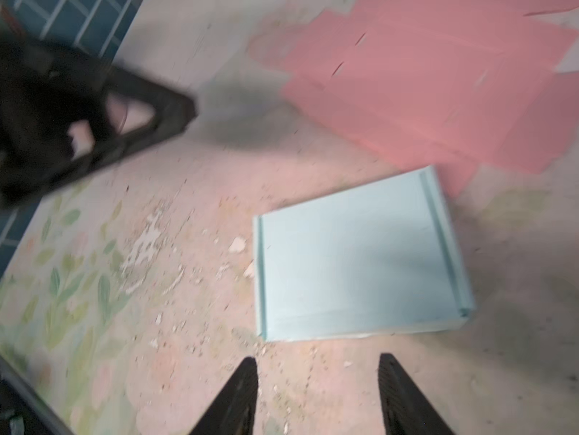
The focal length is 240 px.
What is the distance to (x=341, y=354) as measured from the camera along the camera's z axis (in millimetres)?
202

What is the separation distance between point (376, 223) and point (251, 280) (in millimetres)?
147

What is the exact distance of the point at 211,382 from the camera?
0.813 feet

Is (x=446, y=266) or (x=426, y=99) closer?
(x=446, y=266)

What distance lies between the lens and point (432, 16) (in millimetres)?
266

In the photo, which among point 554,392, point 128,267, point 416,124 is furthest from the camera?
point 128,267

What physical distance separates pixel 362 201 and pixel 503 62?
191mm

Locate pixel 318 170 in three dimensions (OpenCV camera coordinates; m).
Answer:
(0.034, -0.048, 0.269)

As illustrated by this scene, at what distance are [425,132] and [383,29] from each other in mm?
148

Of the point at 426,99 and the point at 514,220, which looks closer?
the point at 514,220

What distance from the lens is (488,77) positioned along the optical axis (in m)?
0.218

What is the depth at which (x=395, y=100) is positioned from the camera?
9.98 inches

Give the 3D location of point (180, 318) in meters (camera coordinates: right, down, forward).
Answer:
(-0.123, 0.108, 0.290)

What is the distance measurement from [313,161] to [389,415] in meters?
0.234

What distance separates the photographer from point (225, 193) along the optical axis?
319 mm

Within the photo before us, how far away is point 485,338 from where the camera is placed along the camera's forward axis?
162 mm

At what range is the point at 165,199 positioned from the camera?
1.203 feet
